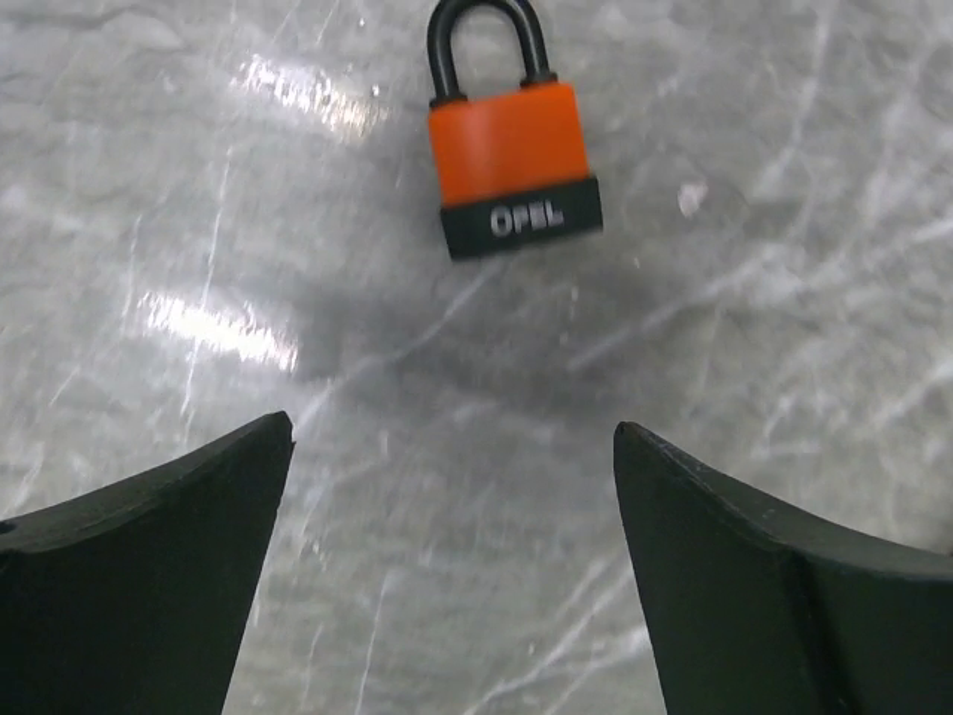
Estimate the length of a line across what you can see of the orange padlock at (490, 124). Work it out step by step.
Actual span ~ 4.1 cm
Endpoints: (430, 133), (576, 113)
Apparent span = sqrt((576 - 430)**2 + (133 - 113)**2) = 147 px
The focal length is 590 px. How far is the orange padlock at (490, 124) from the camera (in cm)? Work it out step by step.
Distance from the camera = focal length * actual span / apparent span = 590 * 4.1 / 147 = 16.5 cm
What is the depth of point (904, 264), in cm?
20.4
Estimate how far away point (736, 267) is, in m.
0.20
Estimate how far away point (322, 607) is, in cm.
22.8
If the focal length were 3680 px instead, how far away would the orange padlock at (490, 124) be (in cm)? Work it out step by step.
Distance from the camera = focal length * actual span / apparent span = 3680 * 4.1 / 147 = 102.6 cm
